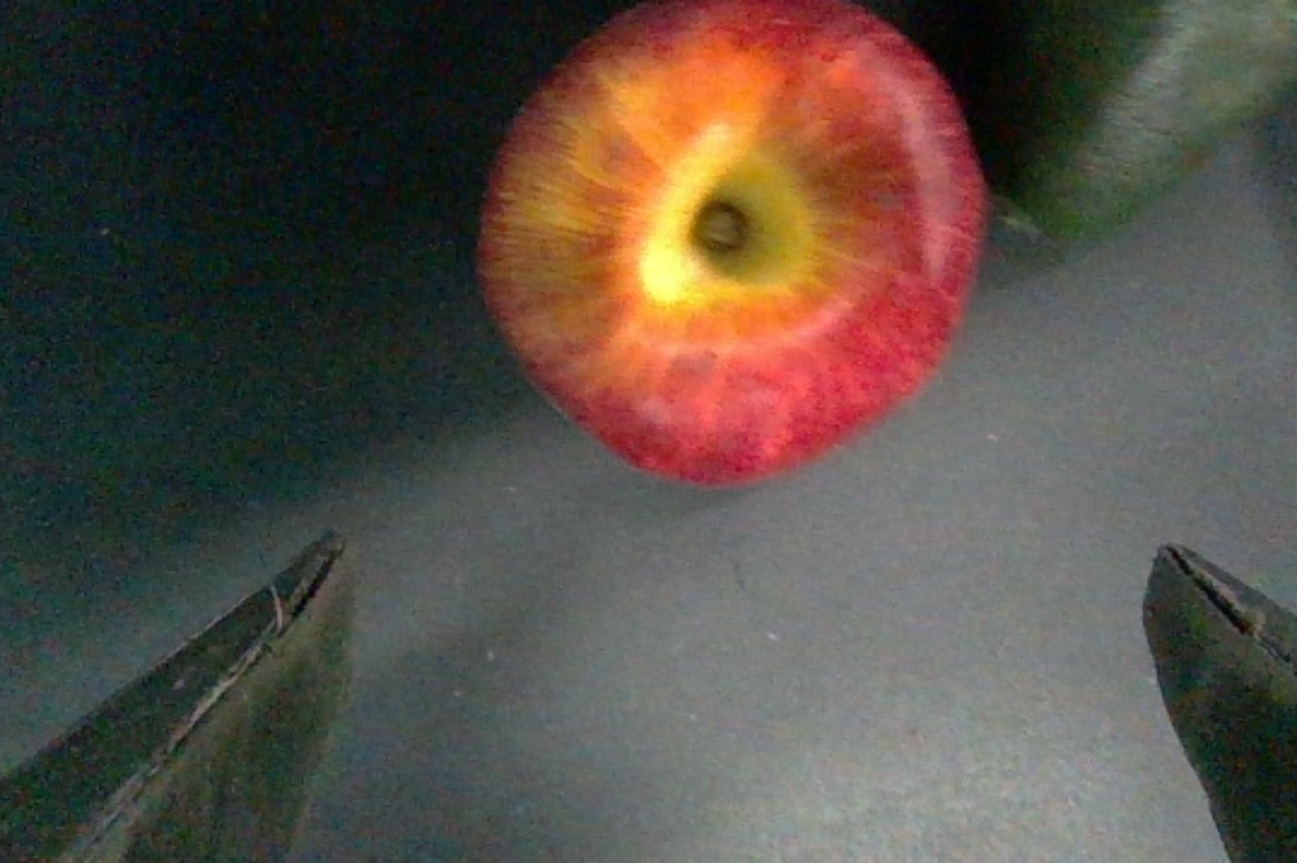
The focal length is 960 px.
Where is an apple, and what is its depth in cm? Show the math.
Position in the image: (731, 237)
Edge pixels: (558, 406), (914, 50)
Size in pixels = √((914 - 558)² + (406 - 50)²) = 503 px
Actual size ≈ 6.9 cm
Distance = focal length × actual size / size in pixels = 960 × 6.9 / 503 = 13.2 cm
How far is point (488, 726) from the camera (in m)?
0.188
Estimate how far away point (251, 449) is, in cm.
18.5
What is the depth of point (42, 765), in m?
0.066
